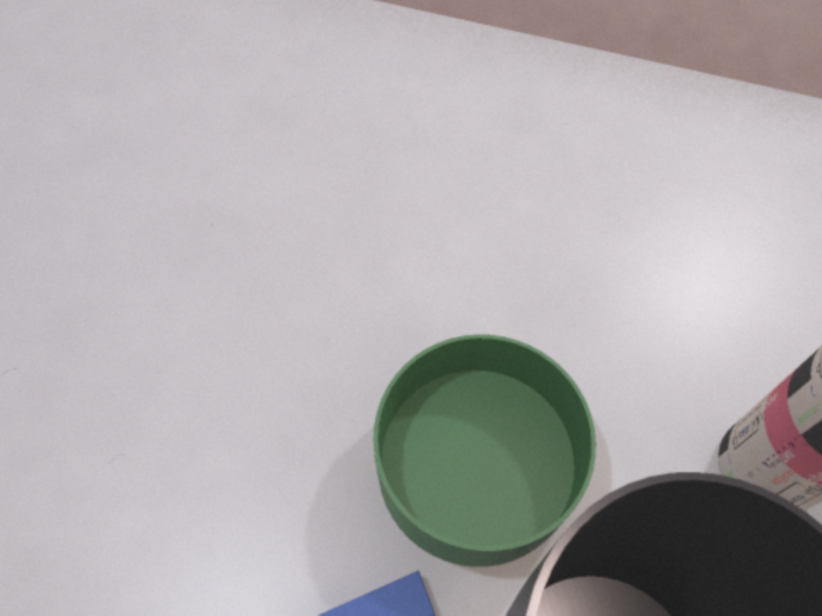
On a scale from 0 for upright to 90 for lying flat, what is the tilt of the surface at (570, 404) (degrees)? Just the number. 1
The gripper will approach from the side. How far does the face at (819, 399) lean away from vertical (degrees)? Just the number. 0
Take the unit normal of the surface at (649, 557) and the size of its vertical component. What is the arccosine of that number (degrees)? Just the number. 87
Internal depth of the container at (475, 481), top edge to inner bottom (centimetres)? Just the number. 3.8
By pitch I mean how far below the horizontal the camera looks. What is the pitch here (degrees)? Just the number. 61
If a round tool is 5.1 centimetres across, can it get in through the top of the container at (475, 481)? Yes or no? Yes.
